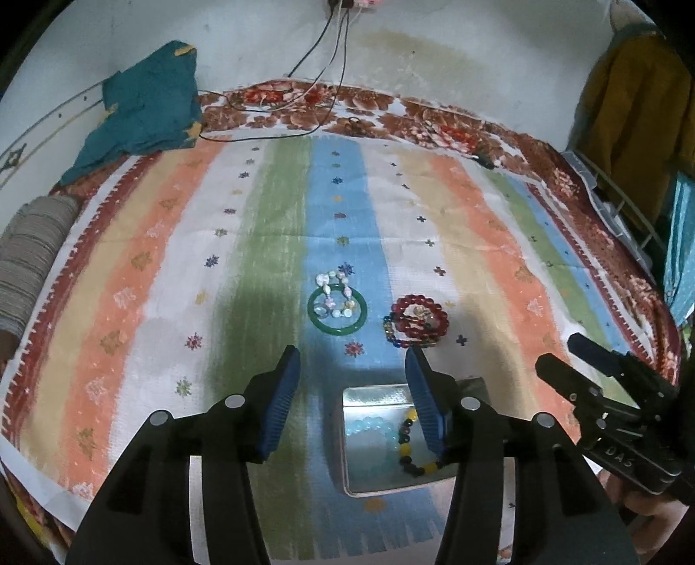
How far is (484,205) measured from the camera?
0.554 m

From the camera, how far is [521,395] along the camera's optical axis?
281 mm

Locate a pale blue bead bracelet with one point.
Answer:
(369, 427)

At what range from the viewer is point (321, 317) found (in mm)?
315

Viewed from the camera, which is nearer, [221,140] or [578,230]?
[221,140]

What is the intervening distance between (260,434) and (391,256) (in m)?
0.348

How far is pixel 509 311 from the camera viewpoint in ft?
1.214

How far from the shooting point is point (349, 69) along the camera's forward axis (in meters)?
0.719

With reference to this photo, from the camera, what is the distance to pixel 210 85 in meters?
0.674

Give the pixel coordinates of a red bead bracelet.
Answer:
(416, 324)

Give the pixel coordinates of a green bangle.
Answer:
(337, 325)

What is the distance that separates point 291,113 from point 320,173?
373mm

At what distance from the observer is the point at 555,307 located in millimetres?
399

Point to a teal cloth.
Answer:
(143, 113)

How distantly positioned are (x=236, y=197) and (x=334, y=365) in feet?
1.106

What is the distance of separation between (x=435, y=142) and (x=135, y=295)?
0.860 meters

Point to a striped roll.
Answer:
[30,256]

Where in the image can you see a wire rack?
(624, 202)

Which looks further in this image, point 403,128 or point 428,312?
point 403,128

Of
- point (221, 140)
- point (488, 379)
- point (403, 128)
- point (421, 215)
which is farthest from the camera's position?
point (403, 128)

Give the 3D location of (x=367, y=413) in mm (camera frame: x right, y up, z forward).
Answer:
(15, -128, 248)

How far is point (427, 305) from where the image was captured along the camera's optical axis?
1.144 feet

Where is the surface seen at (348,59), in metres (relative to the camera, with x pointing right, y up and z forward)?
(-0.015, 0.796, 0.685)
